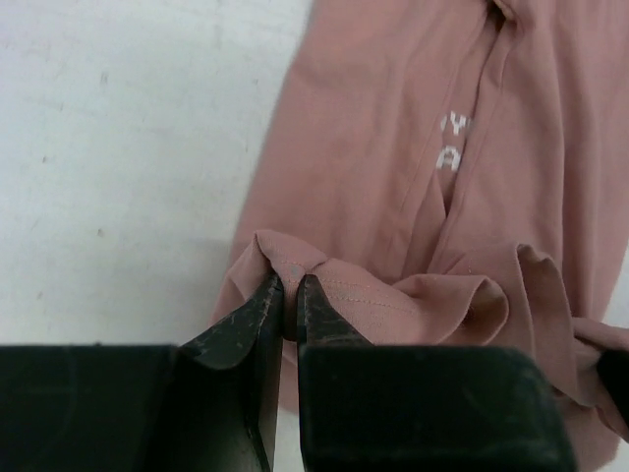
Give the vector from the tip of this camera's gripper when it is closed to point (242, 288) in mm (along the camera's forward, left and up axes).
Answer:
(10, 21, -3)

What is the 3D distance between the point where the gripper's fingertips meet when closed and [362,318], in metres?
0.03

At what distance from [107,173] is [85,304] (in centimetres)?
6.9

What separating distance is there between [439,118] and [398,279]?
9.0 centimetres

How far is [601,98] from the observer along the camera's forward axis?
0.22 meters

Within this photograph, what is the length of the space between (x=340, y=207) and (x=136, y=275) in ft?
0.36

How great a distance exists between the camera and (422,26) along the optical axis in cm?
20.4

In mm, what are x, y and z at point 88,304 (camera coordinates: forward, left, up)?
(197, 112, -33)

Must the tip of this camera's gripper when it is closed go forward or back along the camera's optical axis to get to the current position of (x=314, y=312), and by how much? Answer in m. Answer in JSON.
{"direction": "back", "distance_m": 0.047}

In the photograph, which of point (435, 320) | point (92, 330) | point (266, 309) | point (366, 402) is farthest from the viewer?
point (92, 330)

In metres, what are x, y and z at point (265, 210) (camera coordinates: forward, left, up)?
(0.191, 0.020, 0.014)

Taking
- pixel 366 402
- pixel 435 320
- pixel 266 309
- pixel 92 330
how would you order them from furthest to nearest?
pixel 92 330, pixel 435 320, pixel 266 309, pixel 366 402

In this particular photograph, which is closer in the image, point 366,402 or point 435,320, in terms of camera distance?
point 366,402

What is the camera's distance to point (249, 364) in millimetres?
66

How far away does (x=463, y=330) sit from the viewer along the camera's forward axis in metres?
0.17

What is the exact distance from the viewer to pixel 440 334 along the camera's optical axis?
0.16 meters

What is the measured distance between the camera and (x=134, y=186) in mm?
201

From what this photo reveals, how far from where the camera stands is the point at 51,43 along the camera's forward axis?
0.20 m

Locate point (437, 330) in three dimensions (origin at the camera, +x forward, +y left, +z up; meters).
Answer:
(0.161, -0.055, -0.038)

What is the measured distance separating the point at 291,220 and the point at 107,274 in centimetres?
9.9

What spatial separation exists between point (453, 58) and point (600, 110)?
92 millimetres

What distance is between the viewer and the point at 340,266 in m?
0.17

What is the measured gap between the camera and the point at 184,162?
20.4 cm

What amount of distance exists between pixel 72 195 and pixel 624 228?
31.1 cm

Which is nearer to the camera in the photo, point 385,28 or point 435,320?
point 435,320

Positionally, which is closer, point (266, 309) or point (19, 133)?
point (266, 309)

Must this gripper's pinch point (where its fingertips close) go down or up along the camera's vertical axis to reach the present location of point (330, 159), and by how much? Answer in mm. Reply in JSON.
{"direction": "up", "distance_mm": 58}
